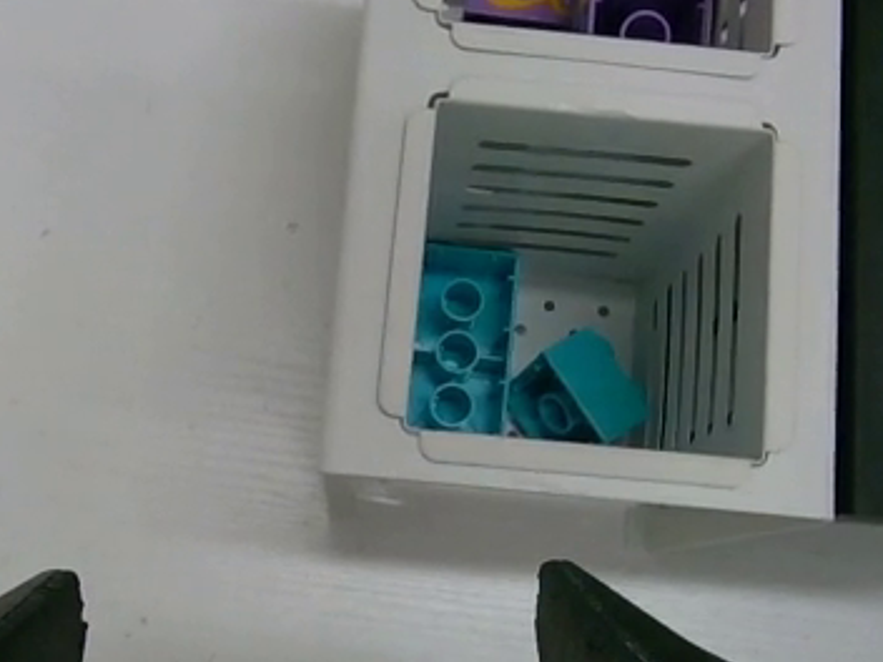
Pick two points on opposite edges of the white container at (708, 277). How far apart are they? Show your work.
True size ≈ 10.5 cm
Edge pixels: (352, 167), (836, 185)
Apparent size = √((836 - 352)² + (185 - 167)²) = 484 px
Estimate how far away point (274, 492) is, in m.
0.333
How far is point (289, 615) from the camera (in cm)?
32.7
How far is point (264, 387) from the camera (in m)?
0.338
